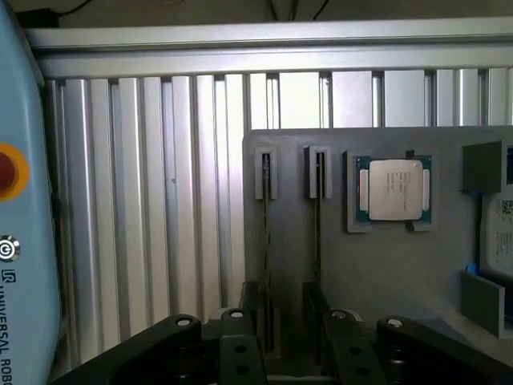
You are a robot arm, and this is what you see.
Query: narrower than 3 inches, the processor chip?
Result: yep
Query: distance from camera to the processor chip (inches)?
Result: approximately 9 inches
